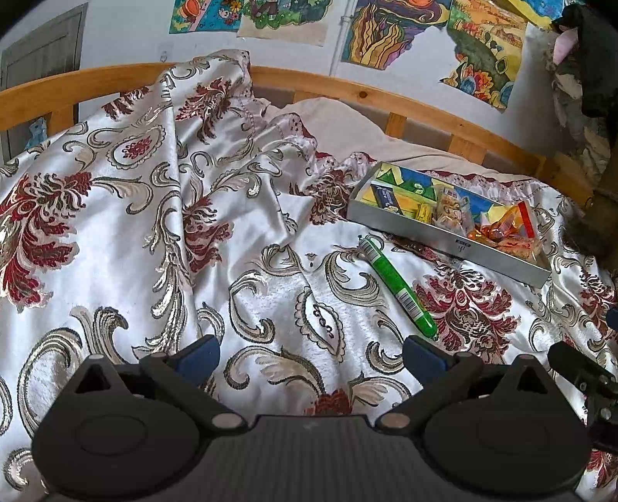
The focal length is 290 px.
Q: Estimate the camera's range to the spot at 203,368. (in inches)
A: 4.3 inches
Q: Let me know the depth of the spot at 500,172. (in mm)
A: 688 millimetres
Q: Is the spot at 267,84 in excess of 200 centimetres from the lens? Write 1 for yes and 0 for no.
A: 0
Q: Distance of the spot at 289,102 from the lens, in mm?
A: 666 millimetres
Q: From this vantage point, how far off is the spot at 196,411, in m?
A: 0.062 metres
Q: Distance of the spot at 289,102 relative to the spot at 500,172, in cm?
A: 64.2 centimetres
